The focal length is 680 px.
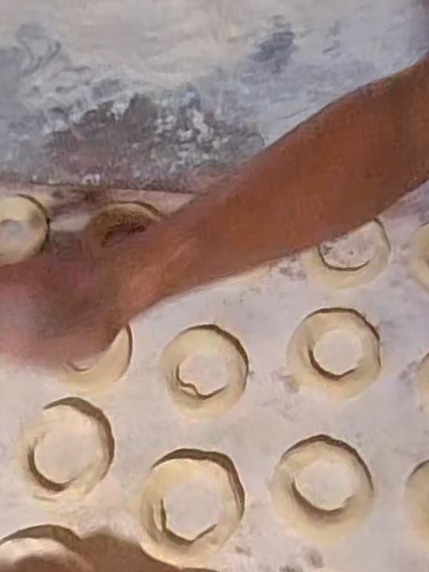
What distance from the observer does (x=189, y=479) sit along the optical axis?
0.421 meters

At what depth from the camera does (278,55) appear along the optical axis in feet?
2.028

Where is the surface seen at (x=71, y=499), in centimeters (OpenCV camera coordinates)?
(-9.1, 13.6, 42.3)

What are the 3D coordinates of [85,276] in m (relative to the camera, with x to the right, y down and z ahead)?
(-0.061, -0.004, 0.321)

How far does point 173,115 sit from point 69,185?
110 mm

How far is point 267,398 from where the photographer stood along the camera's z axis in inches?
17.78

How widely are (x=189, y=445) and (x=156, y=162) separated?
24.3 centimetres

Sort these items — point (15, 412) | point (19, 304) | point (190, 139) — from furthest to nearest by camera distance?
point (190, 139) → point (15, 412) → point (19, 304)

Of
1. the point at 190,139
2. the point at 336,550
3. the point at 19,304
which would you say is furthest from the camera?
the point at 190,139

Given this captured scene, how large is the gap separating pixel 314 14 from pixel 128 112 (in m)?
0.198

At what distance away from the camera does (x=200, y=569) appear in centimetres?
39.7

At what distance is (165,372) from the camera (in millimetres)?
461

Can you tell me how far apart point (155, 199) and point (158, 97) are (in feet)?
0.371

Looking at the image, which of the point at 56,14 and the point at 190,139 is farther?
the point at 56,14

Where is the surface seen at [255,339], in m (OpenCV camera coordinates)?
(0.029, 0.038, 0.473)

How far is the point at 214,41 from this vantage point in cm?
62.0

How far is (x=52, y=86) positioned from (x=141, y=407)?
12.57 inches

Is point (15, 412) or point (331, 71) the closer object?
point (15, 412)

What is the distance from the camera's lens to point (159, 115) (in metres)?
0.587

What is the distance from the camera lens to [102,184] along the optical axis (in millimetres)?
549

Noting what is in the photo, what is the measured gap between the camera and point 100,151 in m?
0.572

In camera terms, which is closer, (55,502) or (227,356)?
(55,502)

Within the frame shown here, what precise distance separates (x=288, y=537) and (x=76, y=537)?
131 mm
